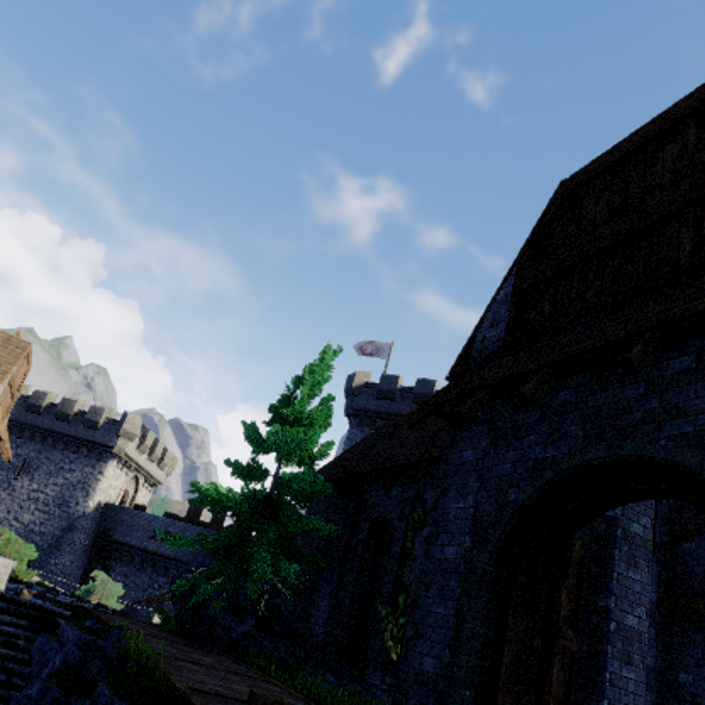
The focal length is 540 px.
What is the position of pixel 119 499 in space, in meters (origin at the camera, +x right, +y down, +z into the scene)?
(-18.96, 12.02, 41.90)

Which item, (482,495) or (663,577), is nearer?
(482,495)

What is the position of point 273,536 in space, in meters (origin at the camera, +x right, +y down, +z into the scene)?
(-2.22, 5.18, 14.58)

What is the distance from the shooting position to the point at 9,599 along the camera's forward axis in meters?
11.8

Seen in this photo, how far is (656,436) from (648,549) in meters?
4.47

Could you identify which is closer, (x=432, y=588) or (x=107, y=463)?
(x=432, y=588)

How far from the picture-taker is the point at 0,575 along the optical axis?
12.8 metres

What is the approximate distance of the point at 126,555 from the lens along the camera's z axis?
3813 centimetres

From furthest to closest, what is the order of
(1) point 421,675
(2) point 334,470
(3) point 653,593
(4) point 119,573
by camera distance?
(4) point 119,573 → (2) point 334,470 → (3) point 653,593 → (1) point 421,675

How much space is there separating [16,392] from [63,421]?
690 inches

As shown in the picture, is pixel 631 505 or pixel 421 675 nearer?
pixel 421 675

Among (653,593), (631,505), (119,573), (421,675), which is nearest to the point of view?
(421,675)

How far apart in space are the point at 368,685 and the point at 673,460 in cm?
978

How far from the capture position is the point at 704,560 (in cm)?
1300

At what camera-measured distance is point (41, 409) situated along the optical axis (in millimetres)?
41077

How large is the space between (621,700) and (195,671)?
670 cm

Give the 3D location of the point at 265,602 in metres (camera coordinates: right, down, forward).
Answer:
(-2.58, 7.40, 15.17)

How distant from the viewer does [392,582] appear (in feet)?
44.0

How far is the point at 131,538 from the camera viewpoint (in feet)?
126

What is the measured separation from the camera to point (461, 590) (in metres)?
7.07

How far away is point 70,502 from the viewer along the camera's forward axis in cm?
3844

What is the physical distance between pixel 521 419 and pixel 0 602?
12091mm

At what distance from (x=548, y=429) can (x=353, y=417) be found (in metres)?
31.5
